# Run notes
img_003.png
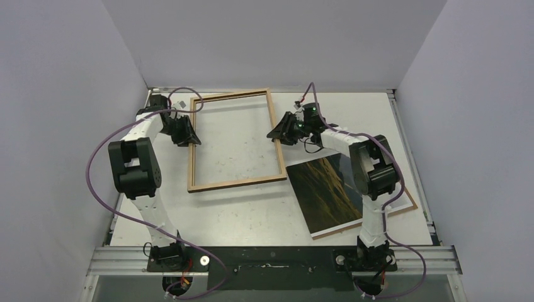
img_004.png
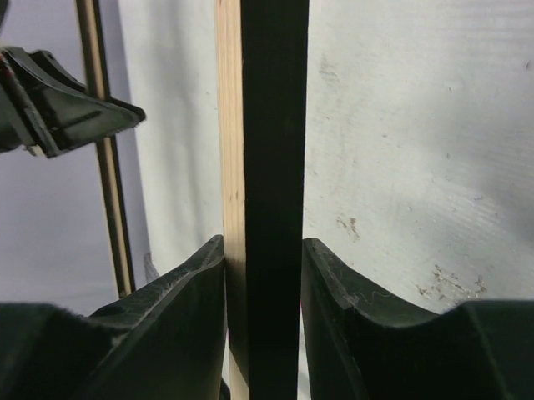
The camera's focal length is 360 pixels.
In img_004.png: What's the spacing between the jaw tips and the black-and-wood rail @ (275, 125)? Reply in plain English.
The black-and-wood rail @ (275, 125) sits 6.8cm from the gripper's fingertips.
